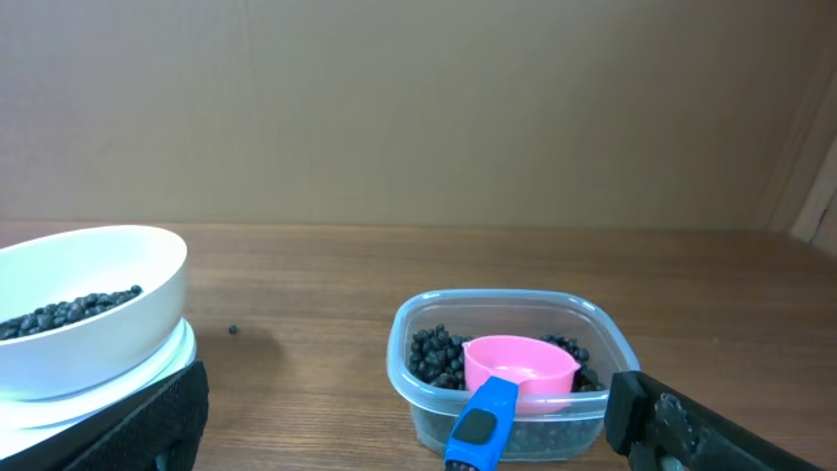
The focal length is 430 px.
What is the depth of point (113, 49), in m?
0.55
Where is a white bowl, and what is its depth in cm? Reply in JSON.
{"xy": [59, 267], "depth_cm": 36.8}
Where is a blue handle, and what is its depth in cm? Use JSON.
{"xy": [480, 431], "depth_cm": 19.5}
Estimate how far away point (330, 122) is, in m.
0.58
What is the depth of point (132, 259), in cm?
38.8
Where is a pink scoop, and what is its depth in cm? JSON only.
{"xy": [525, 360], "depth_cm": 30.8}
